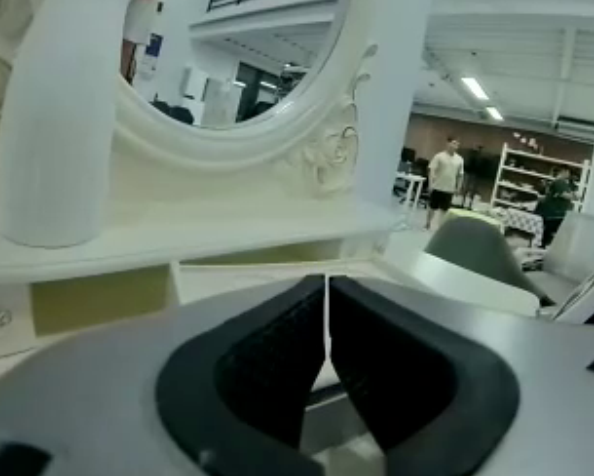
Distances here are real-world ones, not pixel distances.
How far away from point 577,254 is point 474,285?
169.4cm

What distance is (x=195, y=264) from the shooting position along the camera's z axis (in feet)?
0.909

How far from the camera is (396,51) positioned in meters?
0.526

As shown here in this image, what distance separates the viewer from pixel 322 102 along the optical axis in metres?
0.435

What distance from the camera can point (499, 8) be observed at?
1.456m

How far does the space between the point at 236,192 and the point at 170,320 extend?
33.0 cm

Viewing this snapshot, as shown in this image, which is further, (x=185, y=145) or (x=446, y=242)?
(x=446, y=242)

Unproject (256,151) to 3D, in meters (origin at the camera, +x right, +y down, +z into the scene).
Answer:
(-0.058, -0.116, 0.391)

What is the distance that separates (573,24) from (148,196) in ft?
9.308

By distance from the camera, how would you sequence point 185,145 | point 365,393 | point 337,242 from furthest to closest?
point 337,242, point 185,145, point 365,393

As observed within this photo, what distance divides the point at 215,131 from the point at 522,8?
2529 millimetres

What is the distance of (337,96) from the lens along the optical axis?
449 millimetres

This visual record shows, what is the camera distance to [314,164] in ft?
1.584

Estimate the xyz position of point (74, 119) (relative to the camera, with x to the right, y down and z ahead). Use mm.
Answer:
(-163, -72, 176)

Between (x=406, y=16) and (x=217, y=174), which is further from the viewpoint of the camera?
(x=406, y=16)

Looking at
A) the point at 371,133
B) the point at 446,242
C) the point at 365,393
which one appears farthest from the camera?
the point at 446,242

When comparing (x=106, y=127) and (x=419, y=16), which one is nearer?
(x=106, y=127)

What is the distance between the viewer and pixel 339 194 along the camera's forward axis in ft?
1.845

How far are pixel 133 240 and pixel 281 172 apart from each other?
251mm

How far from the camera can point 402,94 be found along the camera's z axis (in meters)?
0.618

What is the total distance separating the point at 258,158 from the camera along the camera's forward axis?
0.398 m

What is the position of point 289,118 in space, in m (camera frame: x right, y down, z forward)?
(-0.014, -0.177, 0.415)

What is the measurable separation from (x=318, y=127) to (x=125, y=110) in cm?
29.4
